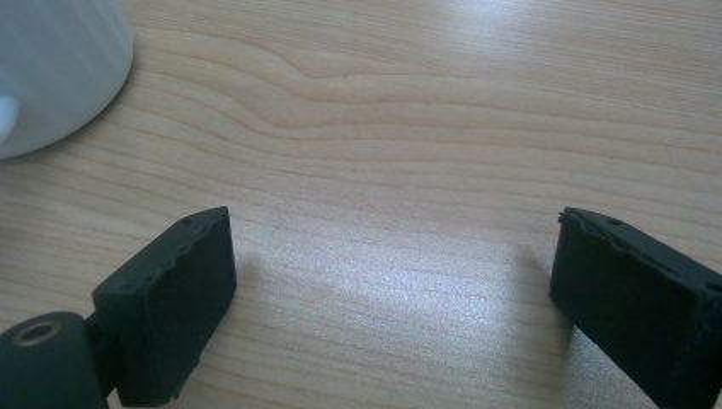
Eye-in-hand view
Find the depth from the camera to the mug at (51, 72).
The mug at (51, 72) sits about 105 mm away.
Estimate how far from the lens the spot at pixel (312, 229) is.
It's 109 mm away.
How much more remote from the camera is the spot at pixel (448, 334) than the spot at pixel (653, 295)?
My estimate is 32 mm.
